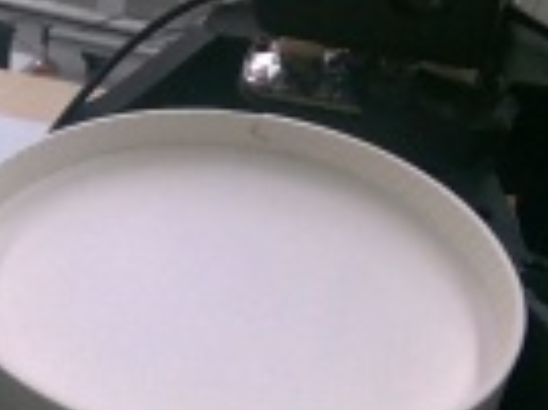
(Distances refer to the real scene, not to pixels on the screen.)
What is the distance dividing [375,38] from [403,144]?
0.76 inches

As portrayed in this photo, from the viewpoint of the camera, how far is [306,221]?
0.326 feet

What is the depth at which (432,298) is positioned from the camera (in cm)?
9.2

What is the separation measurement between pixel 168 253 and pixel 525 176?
0.324ft

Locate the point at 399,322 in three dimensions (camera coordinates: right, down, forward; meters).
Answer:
(0.012, 0.012, 0.088)

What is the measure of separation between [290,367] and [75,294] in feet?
0.073

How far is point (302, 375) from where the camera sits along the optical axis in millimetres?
81

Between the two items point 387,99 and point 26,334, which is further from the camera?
point 387,99

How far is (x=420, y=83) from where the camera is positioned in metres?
0.168

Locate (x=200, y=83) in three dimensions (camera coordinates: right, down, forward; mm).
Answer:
(-15, -24, 179)

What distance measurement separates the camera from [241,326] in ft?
0.277

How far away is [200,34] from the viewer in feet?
0.600

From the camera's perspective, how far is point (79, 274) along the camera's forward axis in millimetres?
87

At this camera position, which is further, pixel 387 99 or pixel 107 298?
pixel 387 99

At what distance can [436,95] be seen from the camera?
0.167m

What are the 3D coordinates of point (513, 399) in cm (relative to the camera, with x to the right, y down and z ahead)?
(2.4, 2.0, 9.5)

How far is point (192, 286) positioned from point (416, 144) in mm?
85

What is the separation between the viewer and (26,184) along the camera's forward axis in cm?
9.7

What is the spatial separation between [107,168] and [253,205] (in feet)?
0.059
